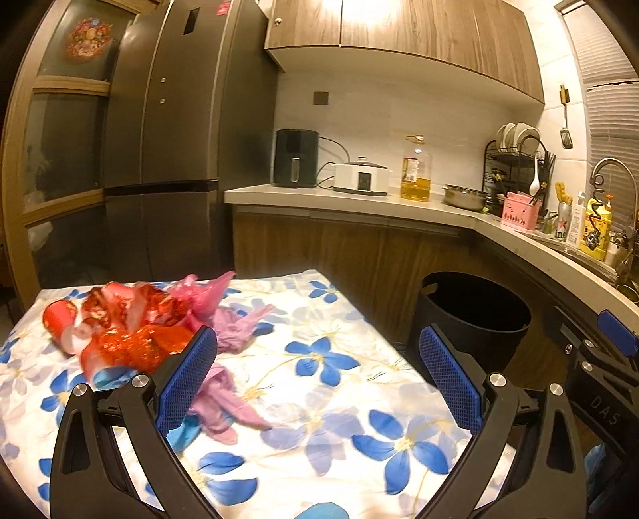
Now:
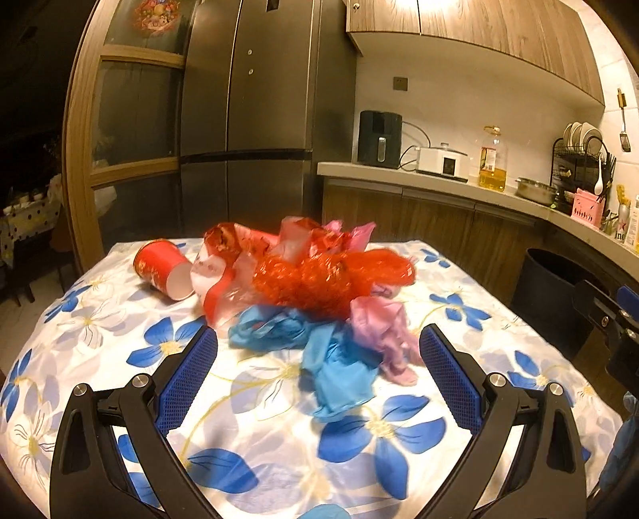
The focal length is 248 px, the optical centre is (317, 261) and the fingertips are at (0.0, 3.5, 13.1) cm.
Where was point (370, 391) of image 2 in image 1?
[188, 445]
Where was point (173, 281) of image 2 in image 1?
[65, 340]
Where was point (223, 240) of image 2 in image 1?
[98, 302]
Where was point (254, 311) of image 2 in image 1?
[103, 374]
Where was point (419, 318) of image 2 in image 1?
[259, 375]
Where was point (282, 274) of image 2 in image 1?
[114, 345]
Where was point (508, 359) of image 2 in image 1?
[359, 420]
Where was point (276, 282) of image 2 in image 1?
[109, 353]
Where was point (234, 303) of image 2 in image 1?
[97, 364]
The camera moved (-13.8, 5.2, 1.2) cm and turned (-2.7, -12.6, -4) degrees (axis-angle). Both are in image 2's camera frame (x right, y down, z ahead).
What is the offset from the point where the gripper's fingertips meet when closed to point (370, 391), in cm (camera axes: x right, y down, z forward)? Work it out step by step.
Same point in image 1: (188, 445)
Lens distortion: too large to triangulate
Estimated depth ~ 15.8 cm
Right of the camera ~ 3.8 cm
Down from the camera ~ 9.3 cm
Offset = (right, down, depth) - fingertips = (3.8, 9.3, 15.8) - (0.0, 3.5, 13.1) = (3.8, 5.8, 2.7) cm
If I closed now, would that point be between the fingertips? no
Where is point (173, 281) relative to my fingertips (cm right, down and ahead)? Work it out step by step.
Same point in image 1: (65, 340)
Lens distortion: too large to triangulate
Estimated depth ~ 26.1 cm
Right of the camera ~ -17.4 cm
Down from the camera ~ 2.4 cm
Offset = (right, down, depth) - fingertips = (-17.4, 2.4, 26.1) - (0.0, 3.5, 13.1) = (-17.4, -1.1, 13.0) cm
If I closed now, would that point be between the fingertips? no
